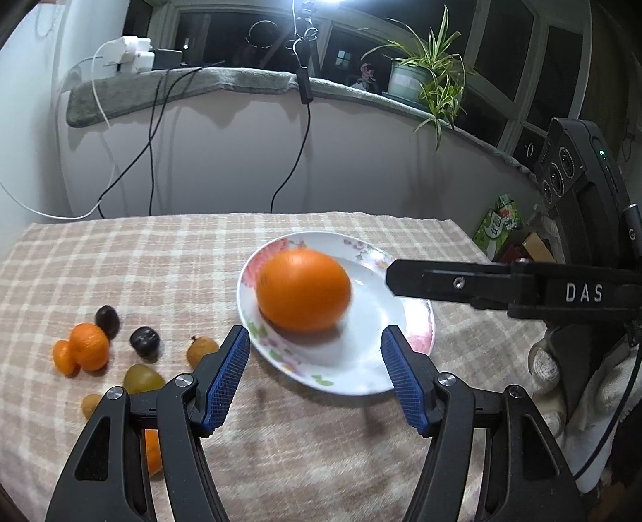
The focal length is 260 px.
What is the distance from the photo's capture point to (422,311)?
22.6 centimetres

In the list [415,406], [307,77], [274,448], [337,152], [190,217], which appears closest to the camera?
[415,406]

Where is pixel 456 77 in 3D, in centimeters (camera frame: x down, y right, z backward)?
(-40.7, 30.3, -39.5)

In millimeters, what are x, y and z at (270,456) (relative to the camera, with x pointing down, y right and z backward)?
(128, -32, -127)

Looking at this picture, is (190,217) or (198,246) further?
(190,217)

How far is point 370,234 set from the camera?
1.213ft

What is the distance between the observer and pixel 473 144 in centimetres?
53.7

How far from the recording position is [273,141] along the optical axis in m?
0.424

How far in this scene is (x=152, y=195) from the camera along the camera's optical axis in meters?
0.374

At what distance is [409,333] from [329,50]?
121.5 centimetres

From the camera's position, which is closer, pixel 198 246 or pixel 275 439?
pixel 275 439

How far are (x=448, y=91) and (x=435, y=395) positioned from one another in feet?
1.605

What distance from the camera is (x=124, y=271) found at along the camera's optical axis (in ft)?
0.677

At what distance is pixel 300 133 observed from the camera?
1.408 feet

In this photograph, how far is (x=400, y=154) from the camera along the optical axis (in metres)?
0.516

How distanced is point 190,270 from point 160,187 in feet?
0.945

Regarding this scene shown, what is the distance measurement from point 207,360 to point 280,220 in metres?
0.273
